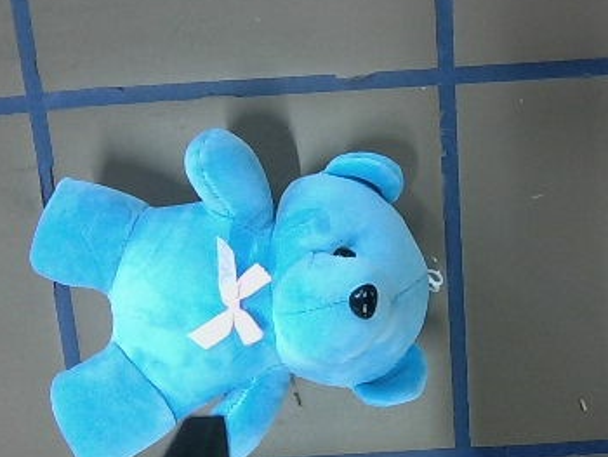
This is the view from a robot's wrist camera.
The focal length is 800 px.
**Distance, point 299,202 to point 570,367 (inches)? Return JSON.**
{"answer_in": 7.6}

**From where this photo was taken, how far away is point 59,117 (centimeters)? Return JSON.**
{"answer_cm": 48.5}

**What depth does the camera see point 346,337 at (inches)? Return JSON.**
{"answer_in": 15.6}

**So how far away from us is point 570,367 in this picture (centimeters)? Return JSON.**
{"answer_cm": 46.7}

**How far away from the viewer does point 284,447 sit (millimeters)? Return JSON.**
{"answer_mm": 495}

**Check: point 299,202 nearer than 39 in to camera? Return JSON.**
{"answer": true}

